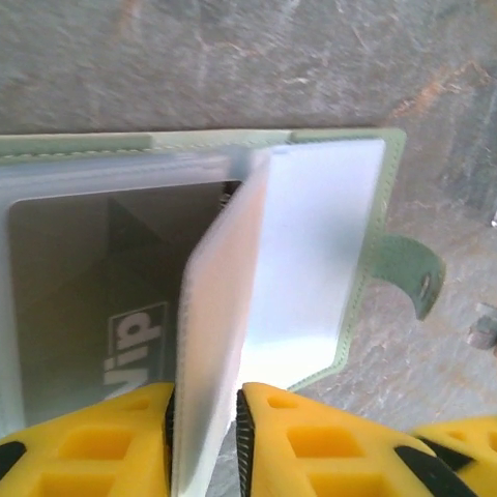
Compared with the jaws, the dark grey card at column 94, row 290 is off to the left.
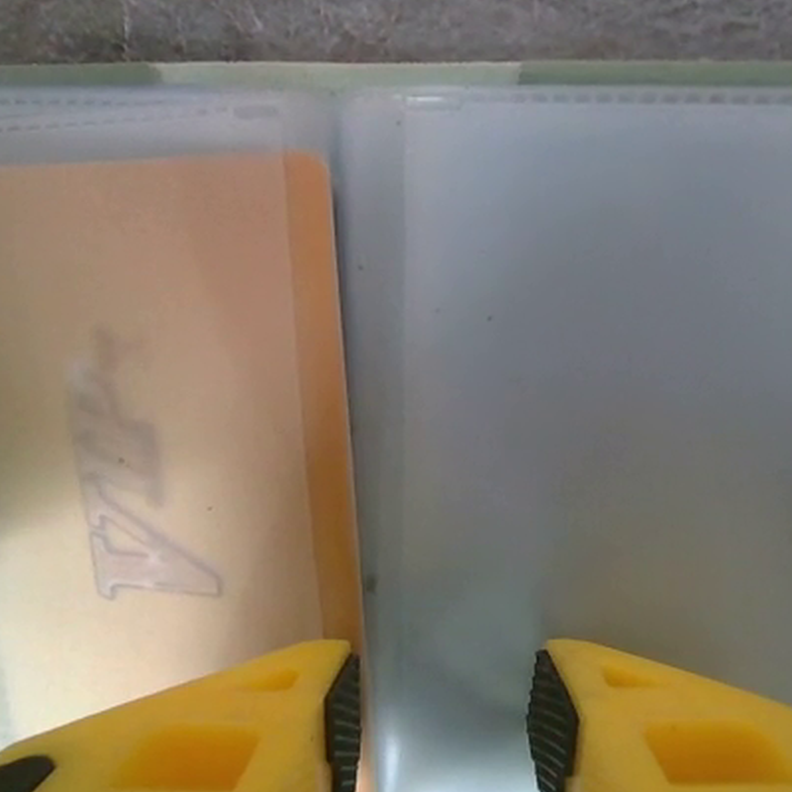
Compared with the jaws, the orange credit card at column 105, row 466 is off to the left.
